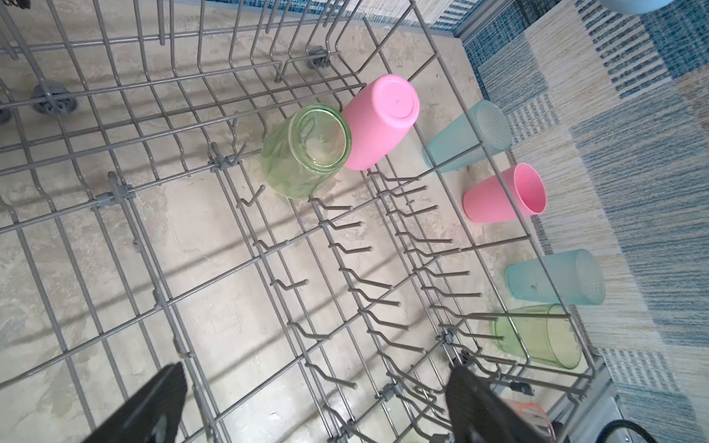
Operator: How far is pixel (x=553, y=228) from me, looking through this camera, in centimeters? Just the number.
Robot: 70.9
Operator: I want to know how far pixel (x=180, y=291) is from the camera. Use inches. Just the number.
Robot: 11.4
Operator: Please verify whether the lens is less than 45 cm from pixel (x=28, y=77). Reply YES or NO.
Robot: YES
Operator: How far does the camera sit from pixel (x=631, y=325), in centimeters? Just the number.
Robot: 64.1
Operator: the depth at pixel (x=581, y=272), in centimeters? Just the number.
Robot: 50.0
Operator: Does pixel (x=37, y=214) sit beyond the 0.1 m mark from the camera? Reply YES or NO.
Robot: YES
